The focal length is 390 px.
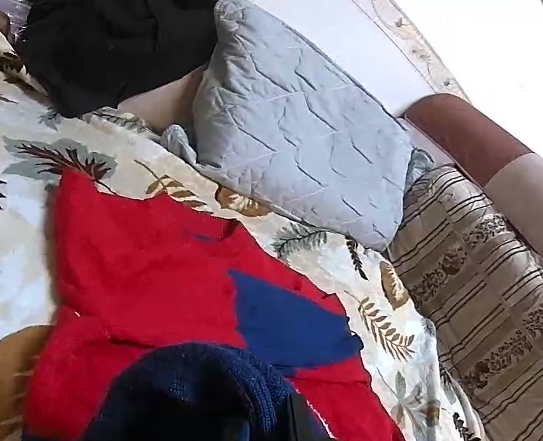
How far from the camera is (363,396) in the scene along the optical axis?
421 mm

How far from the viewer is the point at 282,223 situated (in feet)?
2.298

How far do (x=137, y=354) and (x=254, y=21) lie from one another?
0.597m

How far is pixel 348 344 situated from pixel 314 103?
0.459 m

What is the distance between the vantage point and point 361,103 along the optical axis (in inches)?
32.45

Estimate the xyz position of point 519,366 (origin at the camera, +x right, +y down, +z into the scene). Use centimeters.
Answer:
(50.8, 26.5, 63.3)

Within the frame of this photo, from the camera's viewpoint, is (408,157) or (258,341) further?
(408,157)

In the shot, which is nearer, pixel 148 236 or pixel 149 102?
pixel 148 236

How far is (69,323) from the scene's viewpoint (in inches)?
8.70

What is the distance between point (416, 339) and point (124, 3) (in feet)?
2.692

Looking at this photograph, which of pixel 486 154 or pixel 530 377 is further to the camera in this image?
pixel 486 154

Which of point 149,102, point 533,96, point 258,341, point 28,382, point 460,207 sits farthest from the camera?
point 533,96

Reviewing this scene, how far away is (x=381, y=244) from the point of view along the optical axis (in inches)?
36.33

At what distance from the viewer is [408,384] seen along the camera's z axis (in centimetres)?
54.7

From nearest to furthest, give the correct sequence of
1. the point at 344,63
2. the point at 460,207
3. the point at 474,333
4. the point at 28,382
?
the point at 28,382, the point at 474,333, the point at 460,207, the point at 344,63

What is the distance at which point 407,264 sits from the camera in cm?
93.3

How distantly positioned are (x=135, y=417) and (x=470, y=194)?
37.97 inches

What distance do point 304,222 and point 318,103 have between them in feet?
0.773

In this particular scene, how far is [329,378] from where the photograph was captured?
40.2 centimetres

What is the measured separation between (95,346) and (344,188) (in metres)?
0.624

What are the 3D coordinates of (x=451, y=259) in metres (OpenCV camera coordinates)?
(0.424, 0.076, 0.849)

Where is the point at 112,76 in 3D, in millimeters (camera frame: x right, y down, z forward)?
(-245, -241, 560)

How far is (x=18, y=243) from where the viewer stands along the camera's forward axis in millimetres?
266
